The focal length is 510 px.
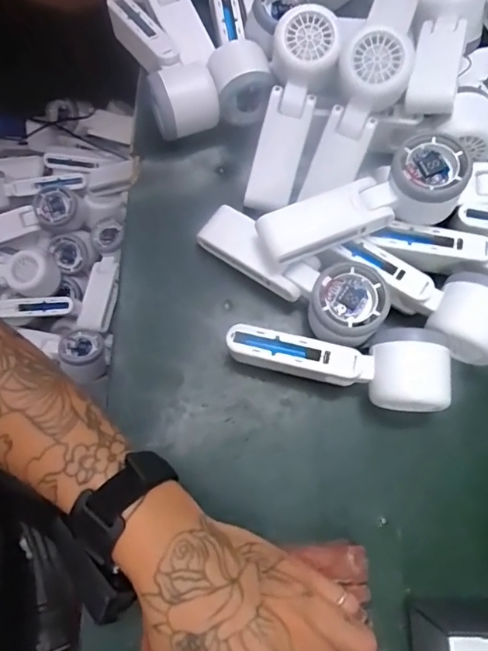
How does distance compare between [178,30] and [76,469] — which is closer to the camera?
[76,469]

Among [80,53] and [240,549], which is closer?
[240,549]

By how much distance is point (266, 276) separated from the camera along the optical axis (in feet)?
1.349

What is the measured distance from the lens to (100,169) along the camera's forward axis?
0.724 metres

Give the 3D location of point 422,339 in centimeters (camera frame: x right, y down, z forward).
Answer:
(13.1, 0.9, 37.6)

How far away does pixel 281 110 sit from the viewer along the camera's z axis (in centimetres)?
42.4

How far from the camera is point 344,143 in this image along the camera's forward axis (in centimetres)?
42.1

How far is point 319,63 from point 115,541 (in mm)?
376

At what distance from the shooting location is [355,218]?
0.388 meters

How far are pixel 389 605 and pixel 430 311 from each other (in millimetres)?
214

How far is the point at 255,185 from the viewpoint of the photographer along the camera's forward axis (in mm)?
440

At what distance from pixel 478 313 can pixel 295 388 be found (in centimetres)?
15.0

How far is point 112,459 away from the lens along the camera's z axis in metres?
0.325

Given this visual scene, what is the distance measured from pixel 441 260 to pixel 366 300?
0.250 feet

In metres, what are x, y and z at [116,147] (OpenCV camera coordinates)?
(-0.187, -0.262, 0.741)

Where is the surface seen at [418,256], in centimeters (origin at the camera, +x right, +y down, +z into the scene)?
(14.0, -5.6, 40.9)

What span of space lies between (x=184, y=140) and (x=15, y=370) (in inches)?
9.99

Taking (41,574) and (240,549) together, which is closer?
(240,549)

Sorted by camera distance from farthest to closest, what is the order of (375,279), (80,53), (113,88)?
(113,88)
(80,53)
(375,279)

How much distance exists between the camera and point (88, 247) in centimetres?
72.6

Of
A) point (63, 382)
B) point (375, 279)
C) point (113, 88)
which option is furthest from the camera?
point (113, 88)

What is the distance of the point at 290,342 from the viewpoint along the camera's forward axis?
38.7 centimetres

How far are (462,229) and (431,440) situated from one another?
17.0 cm
